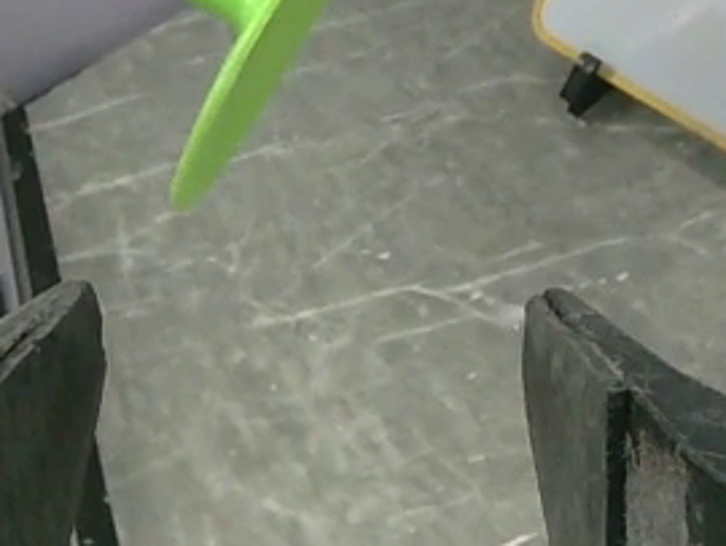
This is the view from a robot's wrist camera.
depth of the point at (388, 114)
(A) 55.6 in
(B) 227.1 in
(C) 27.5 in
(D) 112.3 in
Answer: (C) 27.5 in
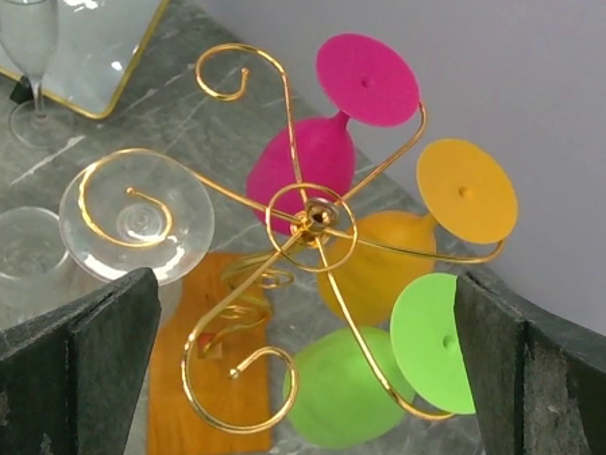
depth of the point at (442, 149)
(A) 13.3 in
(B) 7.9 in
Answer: (A) 13.3 in
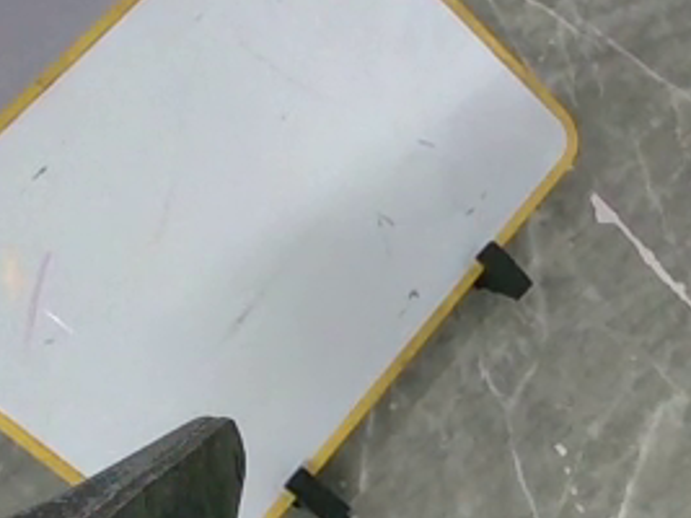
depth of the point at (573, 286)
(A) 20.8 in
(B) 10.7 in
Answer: (A) 20.8 in
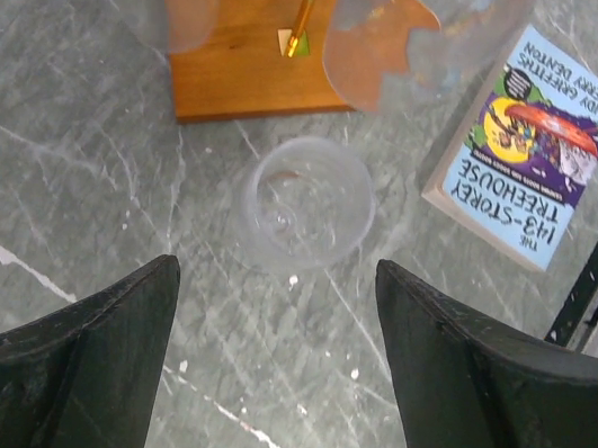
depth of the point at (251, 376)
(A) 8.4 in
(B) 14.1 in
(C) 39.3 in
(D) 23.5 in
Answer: (B) 14.1 in
